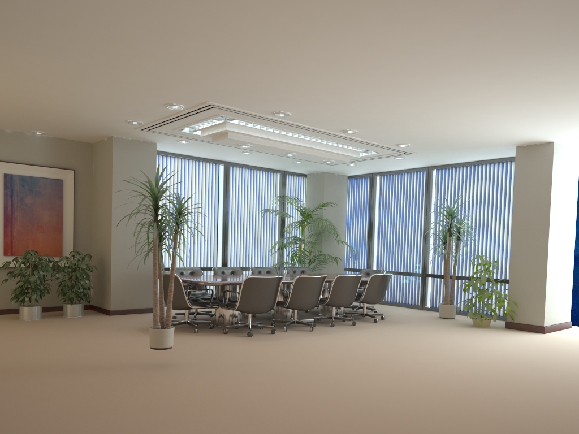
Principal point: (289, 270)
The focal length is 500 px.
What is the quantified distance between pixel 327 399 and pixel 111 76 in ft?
13.3

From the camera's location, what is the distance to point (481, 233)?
384 inches

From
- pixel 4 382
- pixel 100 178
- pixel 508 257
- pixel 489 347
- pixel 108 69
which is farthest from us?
pixel 508 257

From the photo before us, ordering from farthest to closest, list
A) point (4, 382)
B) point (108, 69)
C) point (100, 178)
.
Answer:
point (100, 178) > point (108, 69) > point (4, 382)

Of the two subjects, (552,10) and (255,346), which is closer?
(552,10)

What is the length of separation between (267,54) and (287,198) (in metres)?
6.86

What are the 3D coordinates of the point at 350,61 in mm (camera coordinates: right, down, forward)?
(577, -1976, 4732)

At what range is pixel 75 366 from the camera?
5022 millimetres

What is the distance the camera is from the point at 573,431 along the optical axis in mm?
3602

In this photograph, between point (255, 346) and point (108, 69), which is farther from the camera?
point (255, 346)

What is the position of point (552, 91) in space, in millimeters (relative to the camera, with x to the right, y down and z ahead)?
(2849, -1940, 5409)

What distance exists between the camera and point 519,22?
12.6 feet

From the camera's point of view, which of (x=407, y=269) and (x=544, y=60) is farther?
(x=407, y=269)

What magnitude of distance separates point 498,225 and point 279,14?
280 inches

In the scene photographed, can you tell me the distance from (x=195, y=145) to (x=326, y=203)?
3298 millimetres

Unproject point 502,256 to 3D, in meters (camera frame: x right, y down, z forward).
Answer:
(4.05, -0.26, 9.50)

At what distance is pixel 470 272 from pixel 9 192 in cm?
851

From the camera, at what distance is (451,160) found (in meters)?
9.69

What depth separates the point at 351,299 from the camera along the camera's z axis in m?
8.16

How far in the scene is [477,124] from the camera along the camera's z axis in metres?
6.92

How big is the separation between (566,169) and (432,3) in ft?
19.2

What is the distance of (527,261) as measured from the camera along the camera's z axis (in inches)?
321

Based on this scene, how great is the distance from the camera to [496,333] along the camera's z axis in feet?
25.9
